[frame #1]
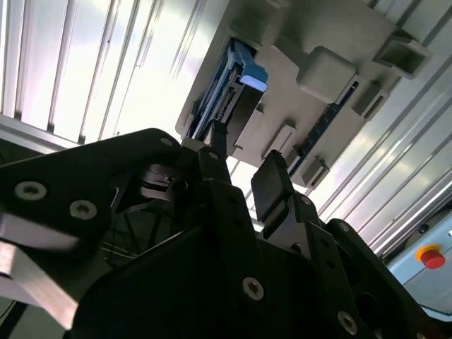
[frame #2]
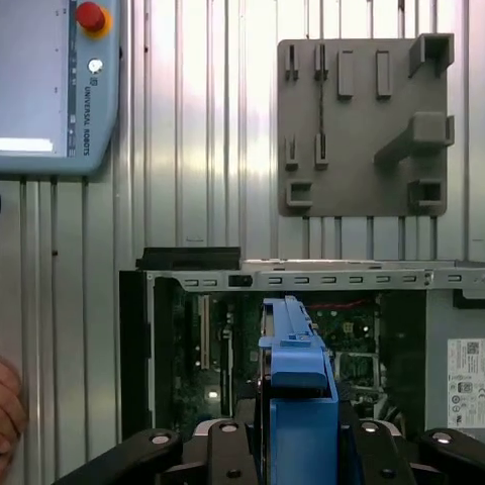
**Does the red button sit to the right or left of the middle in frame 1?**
Right

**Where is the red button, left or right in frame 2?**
Left

